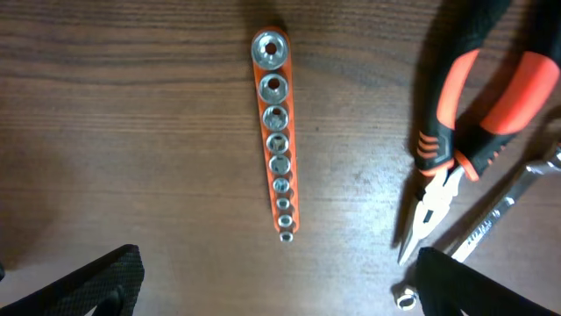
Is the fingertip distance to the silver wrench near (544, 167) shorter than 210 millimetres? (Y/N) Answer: Y
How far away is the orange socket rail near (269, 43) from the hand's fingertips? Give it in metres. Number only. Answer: 0.087
